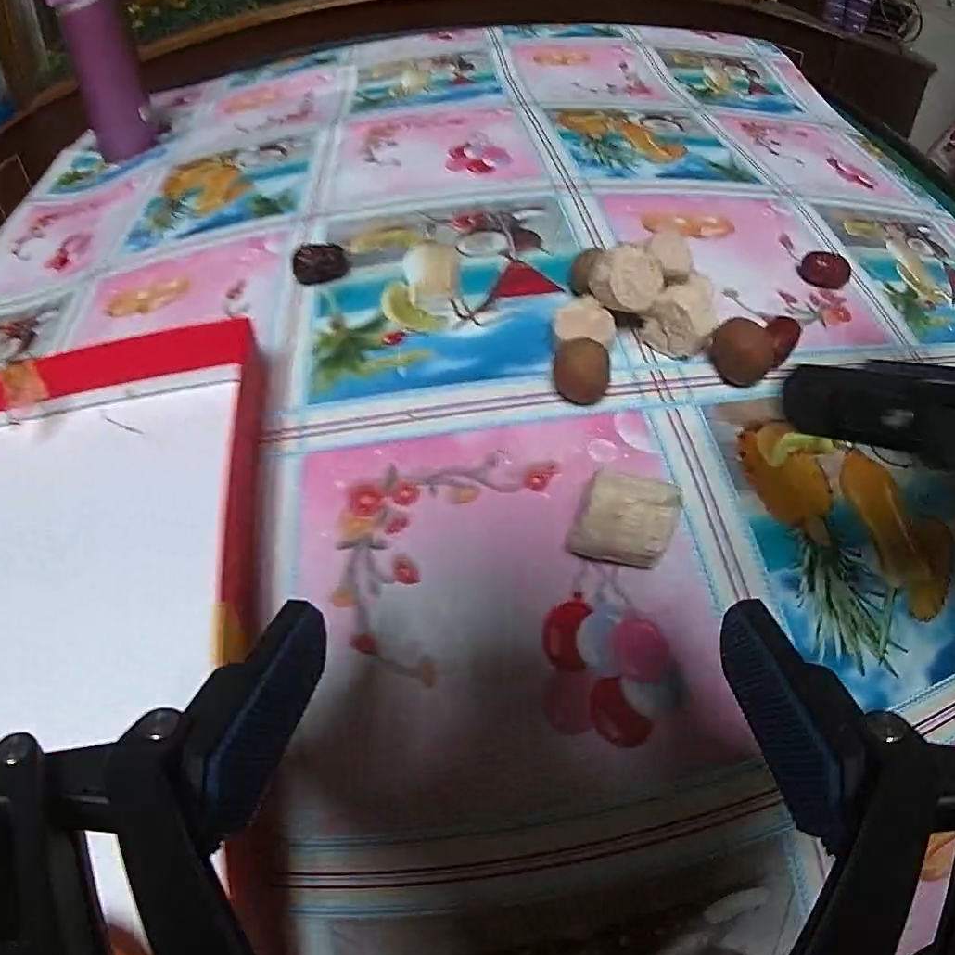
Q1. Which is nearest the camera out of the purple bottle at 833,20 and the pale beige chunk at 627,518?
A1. the pale beige chunk

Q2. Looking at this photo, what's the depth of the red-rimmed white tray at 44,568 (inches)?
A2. approximately 6.0 inches

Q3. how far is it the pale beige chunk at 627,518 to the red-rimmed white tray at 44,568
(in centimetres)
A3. approximately 20.4 centimetres

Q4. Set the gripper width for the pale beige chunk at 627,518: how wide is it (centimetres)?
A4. approximately 2.7 centimetres

